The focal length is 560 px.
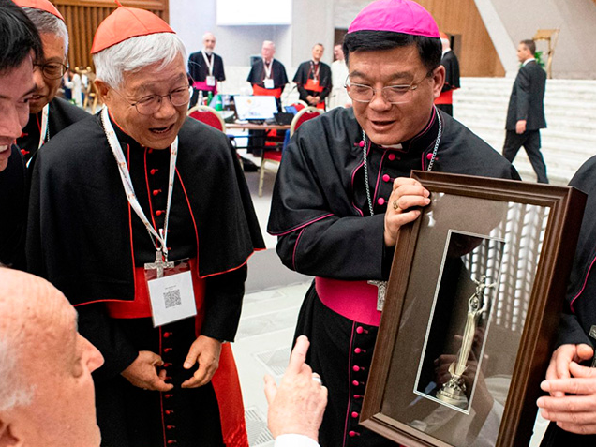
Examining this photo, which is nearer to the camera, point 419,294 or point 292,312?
point 419,294

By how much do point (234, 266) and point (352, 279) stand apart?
47 centimetres

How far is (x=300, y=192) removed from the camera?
1.81 metres

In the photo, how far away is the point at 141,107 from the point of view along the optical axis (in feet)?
5.53

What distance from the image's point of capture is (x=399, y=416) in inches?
51.9

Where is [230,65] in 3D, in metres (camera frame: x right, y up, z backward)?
(-2.04, 4.82, -17.34)

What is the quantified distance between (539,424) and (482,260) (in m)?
2.37

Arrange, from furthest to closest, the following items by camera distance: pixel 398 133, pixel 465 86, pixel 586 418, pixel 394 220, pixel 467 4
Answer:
1. pixel 467 4
2. pixel 465 86
3. pixel 398 133
4. pixel 394 220
5. pixel 586 418

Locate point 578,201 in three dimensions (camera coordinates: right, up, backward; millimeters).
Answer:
(574, 44, -1147)

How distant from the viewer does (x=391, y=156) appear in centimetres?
172

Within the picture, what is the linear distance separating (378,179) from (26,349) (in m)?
1.14

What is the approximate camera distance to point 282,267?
195 inches

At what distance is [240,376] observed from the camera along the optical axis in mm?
3487

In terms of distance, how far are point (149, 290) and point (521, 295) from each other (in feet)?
3.70

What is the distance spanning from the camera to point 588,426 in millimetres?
1171

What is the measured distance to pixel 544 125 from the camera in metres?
8.00

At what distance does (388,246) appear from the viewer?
5.10 ft

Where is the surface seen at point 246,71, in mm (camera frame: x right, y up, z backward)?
(-1563, 4640, -17389)

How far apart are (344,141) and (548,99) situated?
10775mm

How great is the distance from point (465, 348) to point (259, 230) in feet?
3.52

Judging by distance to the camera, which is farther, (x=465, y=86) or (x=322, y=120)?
(x=465, y=86)

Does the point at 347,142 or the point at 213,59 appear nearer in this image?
the point at 347,142

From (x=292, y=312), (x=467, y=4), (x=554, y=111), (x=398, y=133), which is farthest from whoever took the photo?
(x=467, y=4)
